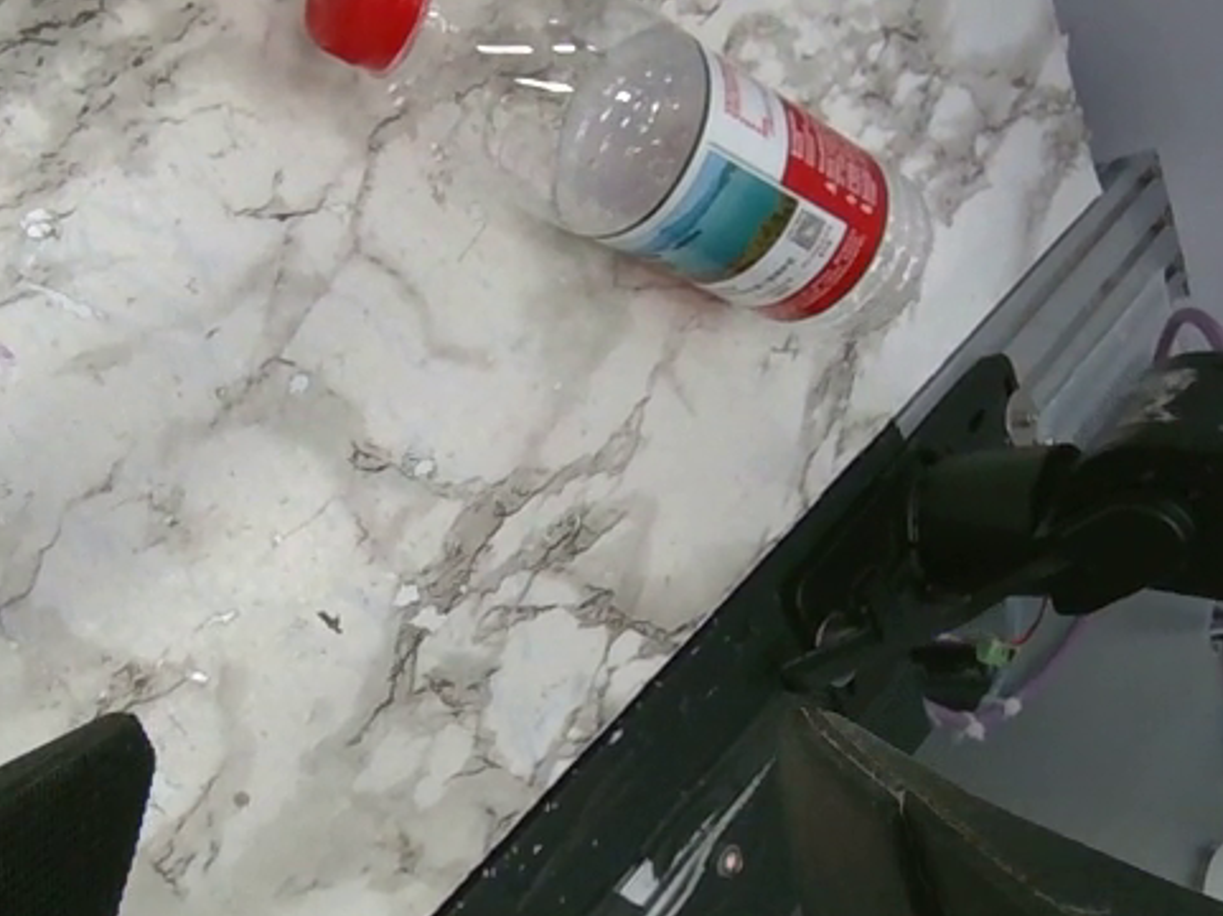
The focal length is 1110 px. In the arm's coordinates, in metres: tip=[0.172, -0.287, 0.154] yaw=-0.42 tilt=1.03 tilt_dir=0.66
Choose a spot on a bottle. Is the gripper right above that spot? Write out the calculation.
Bottle: at (649, 148)
Spot straight below the gripper: (95, 664)
Error right in the picture ≈ 0.134 m
Error up in the picture ≈ 0.140 m
Picture right, in the arm's axes = (cos(yaw), sin(yaw)) = (cos(-0.42), sin(-0.42)) = (0.913, -0.408)
Picture up, in the arm's axes = (-sin(yaw), cos(yaw)) = (0.408, 0.913)
Move = error right × picture right + error up × picture up = 0.134 × (0.913, -0.408) + 0.140 × (0.408, 0.913) = (0.179, 0.073) m
Target = tip + move = (0.172, -0.287) + (0.179, 0.073) = (0.351, -0.214) m
Length of the move = √(0.179² + 0.073²) = 0.193 m
Lined up (within 0.02 m)? 0.193 ≥ 0.02, so no
